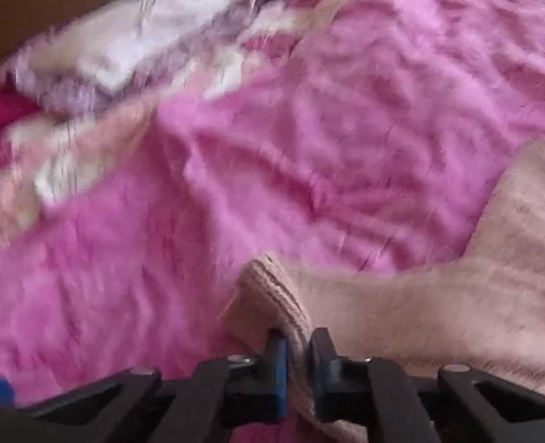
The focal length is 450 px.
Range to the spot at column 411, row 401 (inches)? I'd estimate 2.9in.
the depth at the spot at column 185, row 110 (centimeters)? 39.6cm or so.
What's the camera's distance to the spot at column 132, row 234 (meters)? It's roughly 0.296m from the lens.
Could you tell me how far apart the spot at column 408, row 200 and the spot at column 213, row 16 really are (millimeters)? 531mm
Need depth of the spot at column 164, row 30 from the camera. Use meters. The camera is 0.594m from the spot at column 164, row 30.
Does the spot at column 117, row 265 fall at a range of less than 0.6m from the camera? Yes
